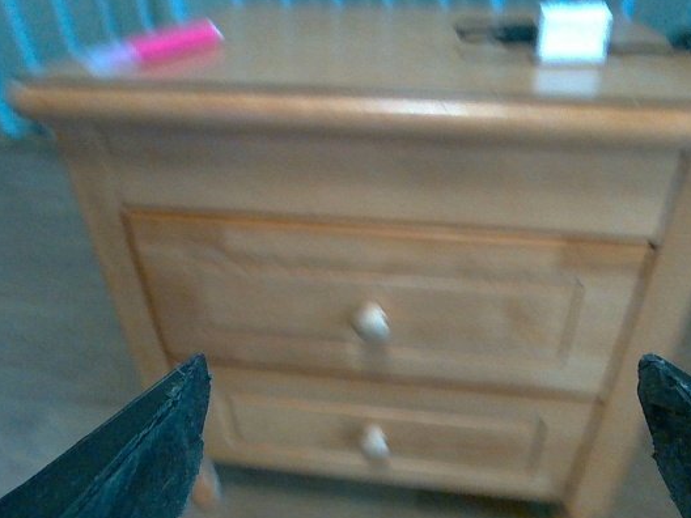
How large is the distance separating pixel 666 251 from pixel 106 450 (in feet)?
1.181

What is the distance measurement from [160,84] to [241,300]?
0.172 m

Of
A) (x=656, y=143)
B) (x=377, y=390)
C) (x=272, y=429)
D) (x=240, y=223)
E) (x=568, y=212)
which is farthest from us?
(x=272, y=429)

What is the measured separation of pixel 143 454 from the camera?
0.076 meters

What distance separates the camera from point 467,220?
13.59 inches

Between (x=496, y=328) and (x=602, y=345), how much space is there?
82mm

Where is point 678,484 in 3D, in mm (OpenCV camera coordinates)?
(57, 39, 86)

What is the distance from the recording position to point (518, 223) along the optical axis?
1.117 ft

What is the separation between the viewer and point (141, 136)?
351 millimetres

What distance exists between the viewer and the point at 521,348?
402 millimetres

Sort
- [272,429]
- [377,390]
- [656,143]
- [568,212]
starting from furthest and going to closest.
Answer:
[272,429]
[377,390]
[568,212]
[656,143]

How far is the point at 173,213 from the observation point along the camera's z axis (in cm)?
38.9

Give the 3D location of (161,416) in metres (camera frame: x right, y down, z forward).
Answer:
(-0.028, 0.024, 0.081)

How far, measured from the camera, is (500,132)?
29.7cm

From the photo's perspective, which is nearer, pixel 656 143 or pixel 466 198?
pixel 656 143

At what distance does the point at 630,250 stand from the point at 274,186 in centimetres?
24.4

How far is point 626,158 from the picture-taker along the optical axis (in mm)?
301

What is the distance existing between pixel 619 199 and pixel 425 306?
0.153 meters

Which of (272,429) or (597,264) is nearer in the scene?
(597,264)

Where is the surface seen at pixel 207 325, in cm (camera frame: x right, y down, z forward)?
(-11.5, 5.5, 44.5)

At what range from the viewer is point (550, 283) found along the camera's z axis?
1.194 feet

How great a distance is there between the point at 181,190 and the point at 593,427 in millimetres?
390

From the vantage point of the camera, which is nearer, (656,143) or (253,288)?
(656,143)
